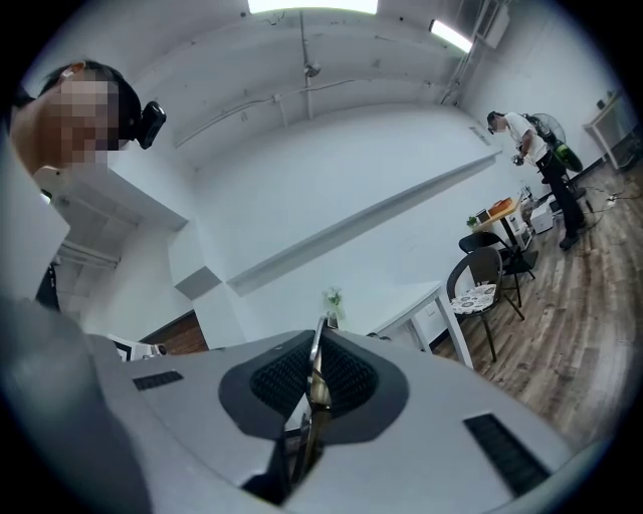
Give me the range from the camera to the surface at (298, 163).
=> 1.53 metres.
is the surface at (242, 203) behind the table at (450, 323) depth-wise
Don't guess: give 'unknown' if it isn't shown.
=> Yes.
